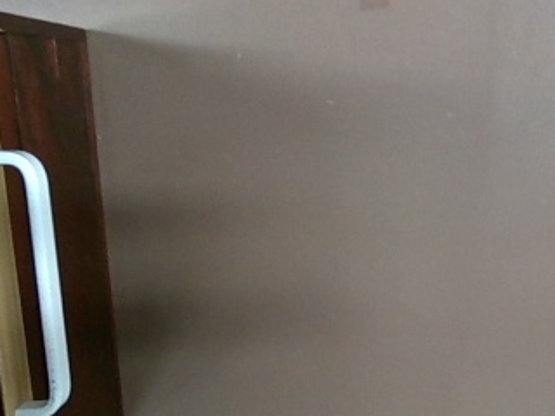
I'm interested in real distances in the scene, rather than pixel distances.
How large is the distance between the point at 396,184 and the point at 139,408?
302mm

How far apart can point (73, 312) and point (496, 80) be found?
14.56 inches

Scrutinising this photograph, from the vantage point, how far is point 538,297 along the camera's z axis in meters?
0.54

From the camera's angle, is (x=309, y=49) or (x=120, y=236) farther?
(x=120, y=236)

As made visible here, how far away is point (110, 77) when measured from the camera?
56.4 cm

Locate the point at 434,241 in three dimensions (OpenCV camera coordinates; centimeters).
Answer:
(13.0, 2.8, 54.7)

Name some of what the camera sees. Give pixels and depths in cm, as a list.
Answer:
- handle (49, 286): 43.4 cm

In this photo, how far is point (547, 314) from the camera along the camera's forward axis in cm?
54.3

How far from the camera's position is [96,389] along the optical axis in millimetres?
566

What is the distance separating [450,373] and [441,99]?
235mm

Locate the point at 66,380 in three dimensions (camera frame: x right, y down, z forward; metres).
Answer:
(-0.131, 0.109, 0.450)

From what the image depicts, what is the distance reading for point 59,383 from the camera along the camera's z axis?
17.56 inches

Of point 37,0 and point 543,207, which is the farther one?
point 37,0

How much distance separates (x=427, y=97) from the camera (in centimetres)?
52.5

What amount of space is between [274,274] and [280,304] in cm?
2.6

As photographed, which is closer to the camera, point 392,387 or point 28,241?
point 28,241

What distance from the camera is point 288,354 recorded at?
1.926 feet

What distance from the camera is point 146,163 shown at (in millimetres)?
573
